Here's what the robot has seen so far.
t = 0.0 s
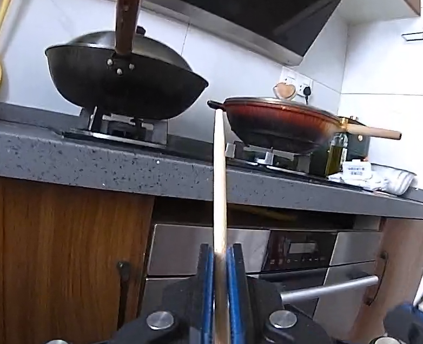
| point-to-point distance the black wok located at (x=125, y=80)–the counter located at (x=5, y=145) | 29.8 cm. |
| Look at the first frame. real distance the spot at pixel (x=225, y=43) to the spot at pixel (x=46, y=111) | 62.3 cm. |
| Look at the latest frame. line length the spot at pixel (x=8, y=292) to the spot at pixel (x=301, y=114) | 69.8 cm. |
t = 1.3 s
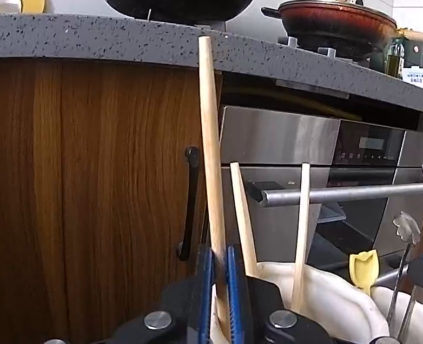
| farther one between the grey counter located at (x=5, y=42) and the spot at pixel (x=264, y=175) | The spot at pixel (x=264, y=175). |
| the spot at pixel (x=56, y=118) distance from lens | 32.3 cm. |
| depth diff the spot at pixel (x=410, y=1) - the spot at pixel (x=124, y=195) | 70.0 cm. |
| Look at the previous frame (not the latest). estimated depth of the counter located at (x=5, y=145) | 28.6 cm. |
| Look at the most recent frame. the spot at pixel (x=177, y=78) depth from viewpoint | 36.3 cm. |
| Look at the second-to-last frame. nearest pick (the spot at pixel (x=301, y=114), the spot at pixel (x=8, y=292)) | The spot at pixel (x=8, y=292). |
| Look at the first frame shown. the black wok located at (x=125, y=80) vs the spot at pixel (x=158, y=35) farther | The spot at pixel (x=158, y=35). |
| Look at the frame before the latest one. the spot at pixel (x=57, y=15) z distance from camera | 78.1 cm. |
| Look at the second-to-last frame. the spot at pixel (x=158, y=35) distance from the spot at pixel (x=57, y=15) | 31.7 cm. |
